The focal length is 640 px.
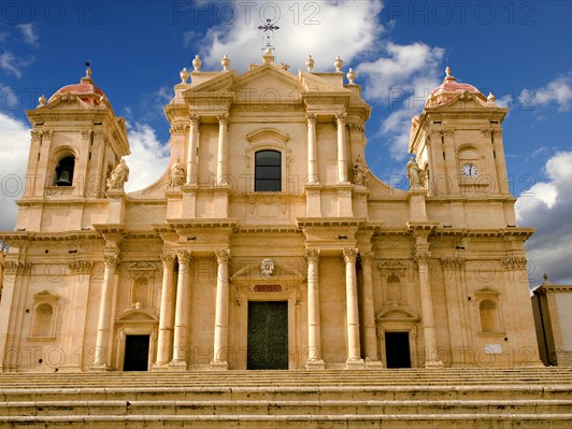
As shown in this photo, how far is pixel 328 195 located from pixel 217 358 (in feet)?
27.3

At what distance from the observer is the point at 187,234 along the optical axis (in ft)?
87.7

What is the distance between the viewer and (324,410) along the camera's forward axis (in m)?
14.3

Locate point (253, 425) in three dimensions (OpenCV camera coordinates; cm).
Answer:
(-71, 454, 1381)

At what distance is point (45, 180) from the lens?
29730mm

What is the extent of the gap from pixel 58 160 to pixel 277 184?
10774 millimetres

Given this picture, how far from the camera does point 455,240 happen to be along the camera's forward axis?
1116 inches

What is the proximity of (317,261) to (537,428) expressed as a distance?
1381cm

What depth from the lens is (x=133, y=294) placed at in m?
27.4

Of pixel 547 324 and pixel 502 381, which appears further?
pixel 547 324

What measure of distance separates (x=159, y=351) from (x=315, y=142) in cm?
1131

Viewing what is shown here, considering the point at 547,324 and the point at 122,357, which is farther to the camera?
the point at 547,324

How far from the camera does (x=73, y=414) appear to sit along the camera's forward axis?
14281 millimetres

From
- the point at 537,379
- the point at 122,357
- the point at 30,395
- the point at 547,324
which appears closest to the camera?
the point at 30,395

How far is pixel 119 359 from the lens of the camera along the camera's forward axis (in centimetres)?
2637

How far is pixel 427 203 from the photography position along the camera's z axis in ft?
95.5

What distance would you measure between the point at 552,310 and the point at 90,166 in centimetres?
2510

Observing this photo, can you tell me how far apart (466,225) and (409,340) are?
232 inches

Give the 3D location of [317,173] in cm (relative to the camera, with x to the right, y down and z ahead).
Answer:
(141, -182, 2850)

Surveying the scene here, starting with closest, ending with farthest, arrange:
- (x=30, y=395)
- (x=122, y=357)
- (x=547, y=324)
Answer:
1. (x=30, y=395)
2. (x=122, y=357)
3. (x=547, y=324)

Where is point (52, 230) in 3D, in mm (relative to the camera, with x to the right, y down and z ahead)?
(-10485, 723, 28629)

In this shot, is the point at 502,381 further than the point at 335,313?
No

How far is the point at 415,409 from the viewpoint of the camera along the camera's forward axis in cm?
1425
